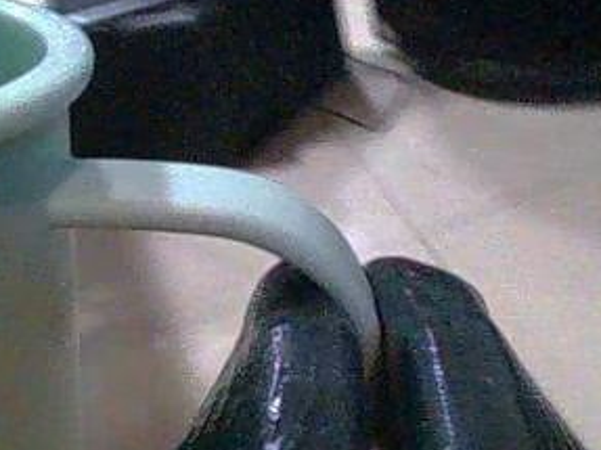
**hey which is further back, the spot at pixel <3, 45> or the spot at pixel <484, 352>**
When the spot at pixel <3, 45> and the spot at pixel <484, 352> are compared by camera distance, the farther is the spot at pixel <3, 45>.

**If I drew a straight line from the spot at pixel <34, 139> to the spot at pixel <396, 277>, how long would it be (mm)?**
Measured in 3D, the distance from the spot at pixel <34, 139> to the spot at pixel <396, 277> is 38 mm.

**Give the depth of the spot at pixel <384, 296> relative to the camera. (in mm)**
From the viewpoint of this photo, the spot at pixel <384, 296> is 84 mm away.

